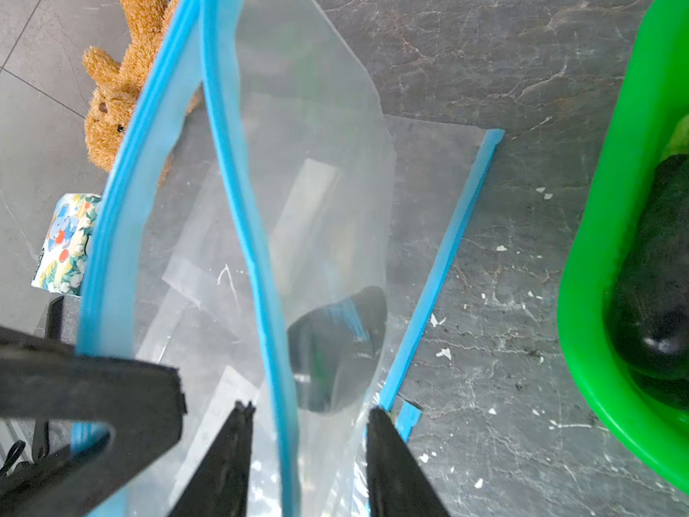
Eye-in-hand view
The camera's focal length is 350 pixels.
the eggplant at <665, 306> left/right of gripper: Right
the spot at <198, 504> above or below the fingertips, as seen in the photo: Below
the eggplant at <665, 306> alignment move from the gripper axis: Right 171mm, then down 21mm
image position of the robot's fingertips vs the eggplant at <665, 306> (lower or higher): Lower
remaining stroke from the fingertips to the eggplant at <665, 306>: 74mm
